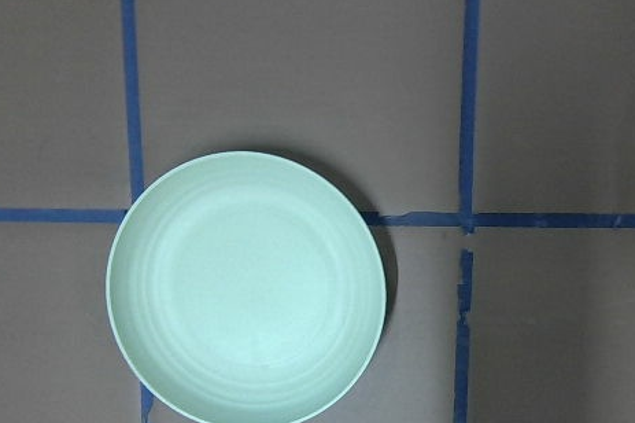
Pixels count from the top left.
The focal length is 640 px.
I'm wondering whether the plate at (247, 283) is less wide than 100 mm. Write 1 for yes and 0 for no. 0
